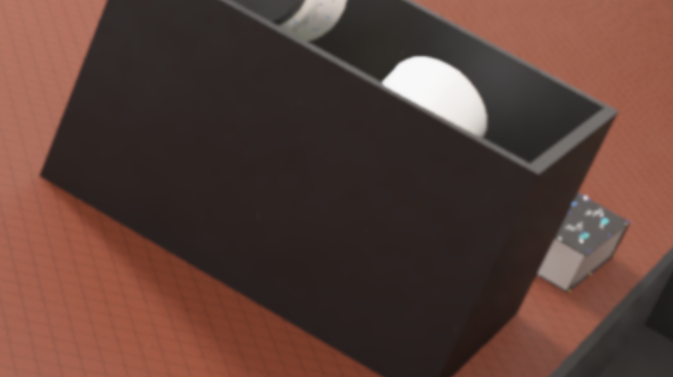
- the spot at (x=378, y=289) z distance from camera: 4.2 ft
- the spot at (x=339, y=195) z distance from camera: 4.2 ft
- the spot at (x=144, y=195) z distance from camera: 4.4 ft
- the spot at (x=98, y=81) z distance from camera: 4.3 ft
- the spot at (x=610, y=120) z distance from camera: 4.6 ft
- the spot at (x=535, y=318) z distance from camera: 4.8 ft
